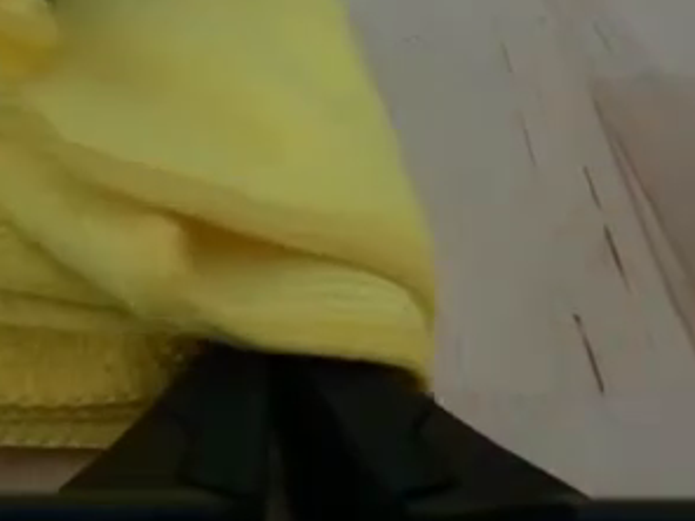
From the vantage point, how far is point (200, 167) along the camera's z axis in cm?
9.5

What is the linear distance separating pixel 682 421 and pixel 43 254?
0.307 ft

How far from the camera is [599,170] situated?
15.1 cm

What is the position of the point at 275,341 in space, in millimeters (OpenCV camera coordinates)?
(-8, 9, 88)

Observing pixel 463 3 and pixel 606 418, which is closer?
pixel 606 418

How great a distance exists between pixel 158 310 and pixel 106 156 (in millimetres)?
20

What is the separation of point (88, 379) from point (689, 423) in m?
0.086

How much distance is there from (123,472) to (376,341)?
0.121 feet

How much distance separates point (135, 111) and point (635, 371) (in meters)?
0.084

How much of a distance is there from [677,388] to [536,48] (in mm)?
82

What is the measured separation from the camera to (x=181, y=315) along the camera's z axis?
0.290 feet

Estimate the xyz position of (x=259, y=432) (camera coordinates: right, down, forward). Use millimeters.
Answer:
(-8, 16, 71)

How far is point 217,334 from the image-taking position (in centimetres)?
8.9

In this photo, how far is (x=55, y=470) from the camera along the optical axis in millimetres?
101

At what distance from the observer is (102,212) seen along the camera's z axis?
90 millimetres

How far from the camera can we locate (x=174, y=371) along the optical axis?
0.324 feet

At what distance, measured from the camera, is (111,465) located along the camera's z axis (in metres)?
0.061

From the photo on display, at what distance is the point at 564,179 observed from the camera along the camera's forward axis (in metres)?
0.148

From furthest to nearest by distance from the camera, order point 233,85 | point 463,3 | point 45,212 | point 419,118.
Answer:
1. point 463,3
2. point 419,118
3. point 233,85
4. point 45,212

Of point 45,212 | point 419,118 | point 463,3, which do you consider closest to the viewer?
point 45,212

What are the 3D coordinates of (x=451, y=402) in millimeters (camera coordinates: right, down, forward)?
(15, 21, 117)

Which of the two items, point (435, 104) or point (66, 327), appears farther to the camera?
point (435, 104)

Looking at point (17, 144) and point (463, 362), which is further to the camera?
point (463, 362)
